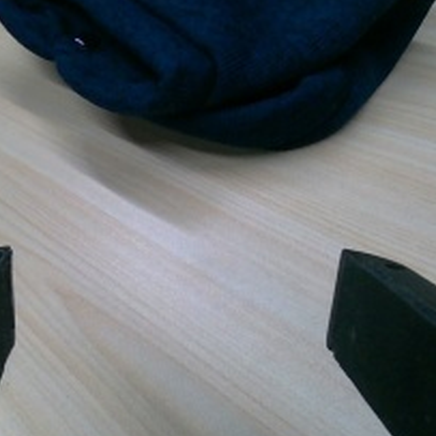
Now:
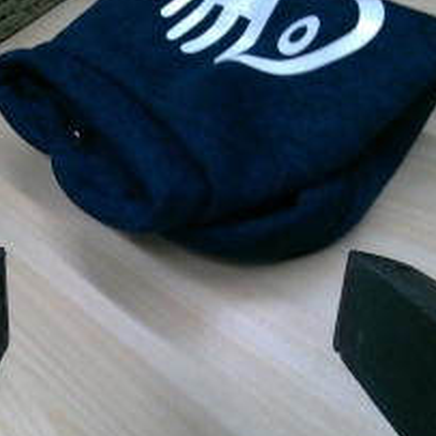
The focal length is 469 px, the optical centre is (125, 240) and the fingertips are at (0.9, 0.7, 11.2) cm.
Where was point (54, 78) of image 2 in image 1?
out of view
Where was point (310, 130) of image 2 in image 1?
[311, 20]
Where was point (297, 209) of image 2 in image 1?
[299, 90]
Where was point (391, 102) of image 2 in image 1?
out of view
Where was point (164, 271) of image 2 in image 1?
[167, 166]
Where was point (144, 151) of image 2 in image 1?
[152, 37]
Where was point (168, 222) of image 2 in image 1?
[176, 98]
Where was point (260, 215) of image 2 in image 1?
[264, 98]
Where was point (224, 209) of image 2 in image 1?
[229, 90]
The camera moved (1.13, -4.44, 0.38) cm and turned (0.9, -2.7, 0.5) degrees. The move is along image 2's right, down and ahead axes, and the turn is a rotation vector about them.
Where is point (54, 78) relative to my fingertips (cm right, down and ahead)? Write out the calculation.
Match in image 1: out of view, so can't triangulate
Estimated depth ≈ 23.2 cm
Right of the camera = (x − centre x) × depth ÷ focal length = (54 − 125) × 23.2 ÷ 469 = -3.5 cm
Down from the camera = (y − centre y) × depth ÷ focal length = (78 − 240) × 23.2 ÷ 469 = -8.0 cm
Offset = (right, down, depth) − fingertips = (-3.5, -8.0, 23.2) − (0.9, 0.7, 11.2) = (-4.4, -8.7, 12.0) cm
Is that point where the fingertips would close? no
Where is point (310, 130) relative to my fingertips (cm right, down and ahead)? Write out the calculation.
Match in image 1: (311, 20)
Lens distortion: small
Without the rotation = (311, 20) rotated by (-0.9, 2.7, -0.5) degrees = (334, 23)
Parallax in y = 23 − 130 = -107 px
Pixels from centre = 23 − 240 = -217 px
Depth = (focal length × move down − pixels from centre × move ahead) ÷ parallax = (469 × (-4.44) − (-217) × 0.38) ÷ (-107) = (-2082.36 − (-82.46)) ÷ (-107) = -1999.9 ÷ (-107) = 18.7 cm
Right of the camera = (x − centre x) × depth ÷ focal length = (310 − 125) × 18.7 ÷ 469 = 7.4 cm
Down from the camera = (y − centre y) × depth ÷ focal length = (130 − 240) × 18.7 ÷ 469 = -4.4 cm
Offset = (right, down, depth) − fingertips = (7.4, -4.4, 18.7) − (0.9, 0.7, 11.2) = (6.5, -5.1, 7.5) cm
Is that point where the fingertips would close? no
